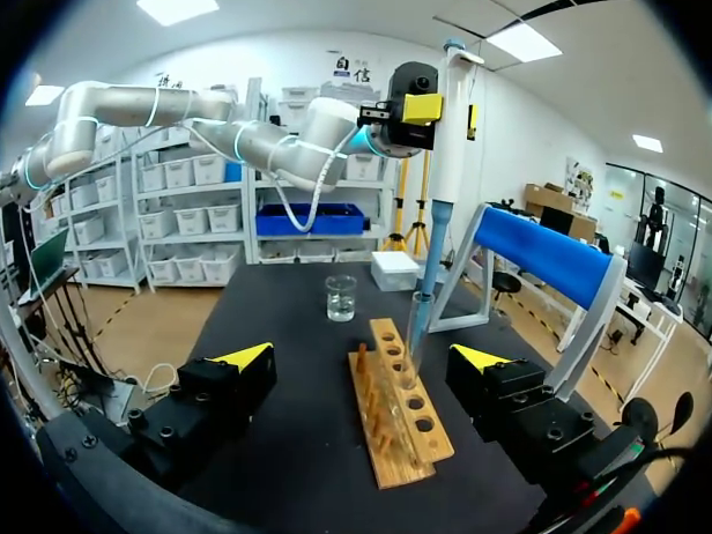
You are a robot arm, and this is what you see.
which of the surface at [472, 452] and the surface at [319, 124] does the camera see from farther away The surface at [319, 124].
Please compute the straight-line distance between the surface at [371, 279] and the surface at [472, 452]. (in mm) 537 millimetres.
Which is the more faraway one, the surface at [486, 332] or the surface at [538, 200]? The surface at [538, 200].
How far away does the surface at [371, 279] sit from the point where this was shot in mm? 707 millimetres.
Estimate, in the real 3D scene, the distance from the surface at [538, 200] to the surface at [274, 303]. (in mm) 3304 millimetres.
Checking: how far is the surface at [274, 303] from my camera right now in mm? 557 millimetres.
